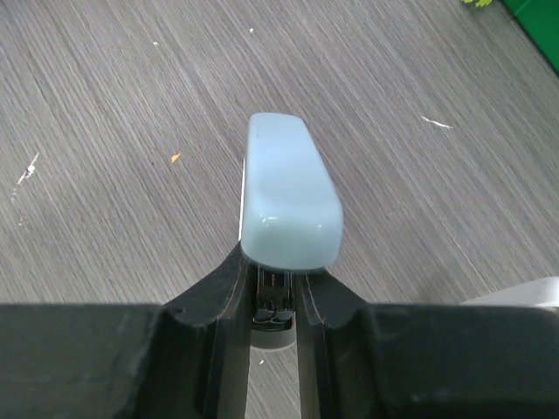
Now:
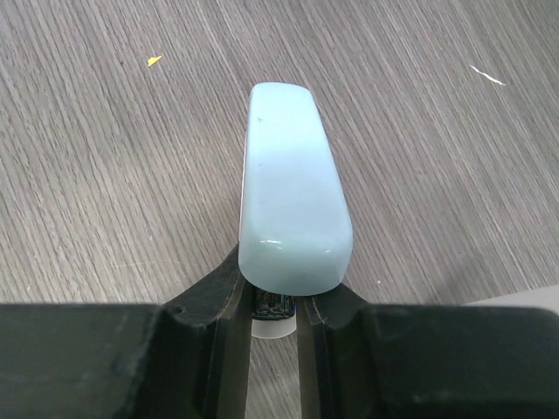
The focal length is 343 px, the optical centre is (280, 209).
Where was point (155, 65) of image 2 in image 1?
[176, 161]
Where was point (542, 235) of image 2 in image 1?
[496, 246]
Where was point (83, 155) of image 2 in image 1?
[135, 237]
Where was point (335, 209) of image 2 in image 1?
moved
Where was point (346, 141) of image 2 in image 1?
hidden
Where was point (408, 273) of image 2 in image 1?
[388, 292]
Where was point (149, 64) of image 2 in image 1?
[172, 160]
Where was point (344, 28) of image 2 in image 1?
[315, 105]
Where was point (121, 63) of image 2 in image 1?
[152, 163]
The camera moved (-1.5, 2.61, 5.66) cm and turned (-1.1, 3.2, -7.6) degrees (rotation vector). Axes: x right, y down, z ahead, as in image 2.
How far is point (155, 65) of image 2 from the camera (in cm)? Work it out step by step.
In image 1: (176, 161)
Lens distortion: small
With the camera's turn undone = (176, 161) rotated by (1.1, -3.2, 7.6) degrees = (162, 138)
Shift in y = 138 - 65 = 73 px
Pixels from centre = 138 - 209 = -71 px
Depth = (focal length × move down - pixels from centre × move ahead) / shift = (343 × 2.61 - (-71) × 5.66) / 73 = (895.23 - (-401.86)) / 73 = 1297.09 / 73 = 17.8 cm
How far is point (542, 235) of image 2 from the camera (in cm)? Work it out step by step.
In image 1: (496, 246)
Lens distortion: small
With the camera's turn undone = (496, 246) rotated by (1.1, -3.2, 7.6) degrees = (464, 264)
Shift in x = 464 - 542 = -78 px
Pixels from centre = 464 - 280 = 184 px
Depth = (focal length × move right - pixels from centre × move ahead) / shift = (343 × (-1.5) - 184 × 5.66) / (-78) = (-514.5 - 1041.44) / (-78) = -1555.94 / (-78) = 19.9 cm
